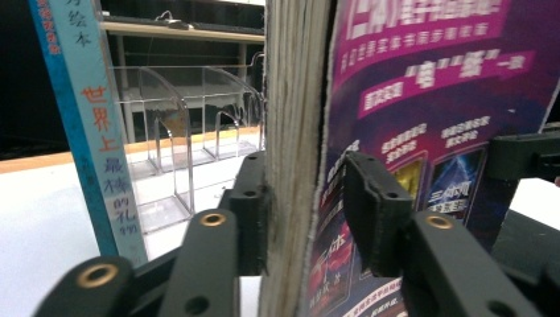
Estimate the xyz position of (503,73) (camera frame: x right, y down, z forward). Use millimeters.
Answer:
(120, -46, 153)

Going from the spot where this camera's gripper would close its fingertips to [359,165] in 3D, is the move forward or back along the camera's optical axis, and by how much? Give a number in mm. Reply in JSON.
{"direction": "back", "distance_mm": 25}

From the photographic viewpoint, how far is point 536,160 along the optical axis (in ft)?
0.513

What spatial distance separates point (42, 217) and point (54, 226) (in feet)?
0.069

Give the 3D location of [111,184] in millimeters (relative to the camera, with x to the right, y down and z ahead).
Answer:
(-64, 9, 107)

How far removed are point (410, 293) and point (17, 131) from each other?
6.756 feet

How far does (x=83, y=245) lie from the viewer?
0.810 ft

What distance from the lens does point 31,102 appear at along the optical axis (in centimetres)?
145.6

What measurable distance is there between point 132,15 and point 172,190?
1.689m

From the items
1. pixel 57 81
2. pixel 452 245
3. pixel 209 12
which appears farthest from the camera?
pixel 209 12

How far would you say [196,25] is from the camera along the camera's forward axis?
4.976 feet

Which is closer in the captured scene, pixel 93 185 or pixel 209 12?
pixel 93 185

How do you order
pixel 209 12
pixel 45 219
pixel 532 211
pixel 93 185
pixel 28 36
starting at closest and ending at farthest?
pixel 93 185 < pixel 45 219 < pixel 532 211 < pixel 28 36 < pixel 209 12

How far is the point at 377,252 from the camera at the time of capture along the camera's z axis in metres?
0.075

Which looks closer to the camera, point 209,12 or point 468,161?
point 468,161

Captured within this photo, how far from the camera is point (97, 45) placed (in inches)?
3.48

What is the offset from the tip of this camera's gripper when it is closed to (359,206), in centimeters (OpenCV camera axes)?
(1.4, 0.6, -3.0)

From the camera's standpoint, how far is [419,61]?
0.127m

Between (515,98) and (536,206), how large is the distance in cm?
32.9

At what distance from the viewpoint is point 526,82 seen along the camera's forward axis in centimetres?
16.1

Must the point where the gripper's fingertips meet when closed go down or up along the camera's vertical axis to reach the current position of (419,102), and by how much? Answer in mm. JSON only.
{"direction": "up", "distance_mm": 34}

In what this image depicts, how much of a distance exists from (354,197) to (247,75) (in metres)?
0.361

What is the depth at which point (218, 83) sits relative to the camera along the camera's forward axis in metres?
0.381

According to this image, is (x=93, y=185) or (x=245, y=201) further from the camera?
(x=93, y=185)

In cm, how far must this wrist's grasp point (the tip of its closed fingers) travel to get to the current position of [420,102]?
7.1

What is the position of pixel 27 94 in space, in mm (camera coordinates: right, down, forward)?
(-1283, -327, 1440)

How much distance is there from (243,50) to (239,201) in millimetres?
1983
